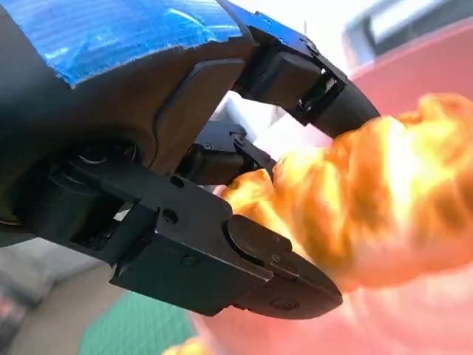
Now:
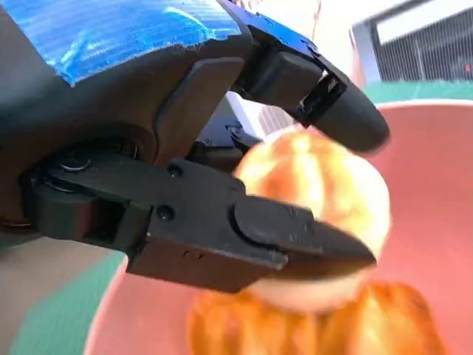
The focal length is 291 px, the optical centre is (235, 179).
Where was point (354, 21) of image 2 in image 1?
[346, 20]
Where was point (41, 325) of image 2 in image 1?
[99, 343]
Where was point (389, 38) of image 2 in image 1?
[383, 29]
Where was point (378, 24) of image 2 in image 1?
[373, 19]
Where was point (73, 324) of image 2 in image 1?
[131, 334]
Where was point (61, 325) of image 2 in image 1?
[119, 338]
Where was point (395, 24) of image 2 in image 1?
[386, 15]
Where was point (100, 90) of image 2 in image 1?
on the gripper
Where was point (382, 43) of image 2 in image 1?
[378, 38]
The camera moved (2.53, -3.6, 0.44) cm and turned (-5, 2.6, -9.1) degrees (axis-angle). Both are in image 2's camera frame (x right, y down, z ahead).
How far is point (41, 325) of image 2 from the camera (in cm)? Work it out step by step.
In image 1: (99, 343)
Lens distortion: small
With the camera's turn undone = (99, 343) rotated by (5, -2.6, 9.1) degrees = (67, 291)
Disparity in y = 291 - 325 = -34 px
Pixels from centre = 291 - 179 = 112 px
Depth = (focal length * move down - pixels from centre * move ahead) / disparity = (291 * (-3.6) - 112 * 0.44) / (-34) = (-1047.6 - 49.28) / (-34) = -1096.88 / (-34) = 32.3 cm
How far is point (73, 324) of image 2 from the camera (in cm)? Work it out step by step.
In image 1: (131, 334)
Lens distortion: small
With the camera's turn undone = (131, 334) rotated by (5, -2.6, 9.1) degrees = (99, 287)
Disparity in y = 287 - 324 = -37 px
Pixels from centre = 287 - 179 = 108 px
Depth = (focal length * move down - pixels from centre * move ahead) / disparity = (291 * (-3.6) - 108 * 0.44) / (-37) = (-1047.6 - 47.52) / (-37) = -1095.12 / (-37) = 29.6 cm
